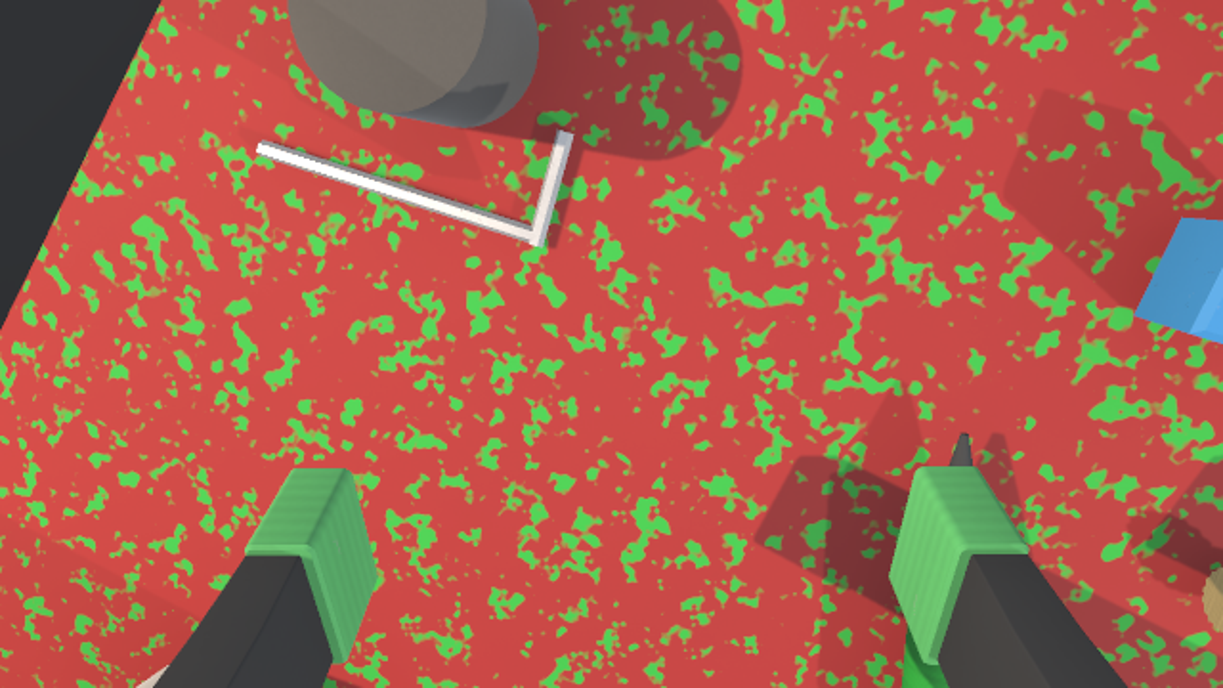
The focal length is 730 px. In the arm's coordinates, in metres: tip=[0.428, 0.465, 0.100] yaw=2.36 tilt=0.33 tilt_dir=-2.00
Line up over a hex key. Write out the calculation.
Hex key: pixel (434, 201)
Where the gripper would land: (659, 407)
Error right in the image ≈ -0.053 m
Error up in the image ≈ 0.050 m
Image right, in the arm's axes = (cos(yaw), sin(yaw)) = (cos(2.36), sin(2.36)) = (-0.710, 0.704)
Image up, in the arm's axes = (-sin(yaw), cos(yaw)) = (-0.704, -0.710)
Move = error right · image right + error up · image up = -0.053 · (-0.710, 0.704) + 0.050 · (-0.704, -0.710) = (0.002, -0.073) m
New position = tip + move = (0.428, 0.465) + (0.002, -0.073) = (0.430, 0.392) m
Length of the move = √(0.002² + (-0.073)²) = 0.073 m
Lined up already (within 0.02 m)? 0.073 ≥ 0.02, so no
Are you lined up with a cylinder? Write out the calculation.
Cylinder: pixel (421, 54)
Where the gripper would land: (659, 407)
Error right in the image ≈ -0.039 m
Error up in the image ≈ 0.077 m
Image right, in the arm's axes = (cos(yaw), sin(yaw)) = (cos(2.36), sin(2.36)) = (-0.710, 0.704)
Image up, in the arm's axes = (-sin(yaw), cos(yaw)) = (-0.704, -0.710)
Move = error right · image right + error up · image up = -0.039 · (-0.710, 0.704) + 0.077 · (-0.704, -0.710) = (-0.027, -0.082) m
New position = tip + move = (0.428, 0.465) + (-0.027, -0.082) = (0.401, 0.383) m
Length of the move = √((-0.027)² + (-0.082)²) = 0.086 m
Lined up (within 0.02 m)? 0.086 ≥ 0.02, so no
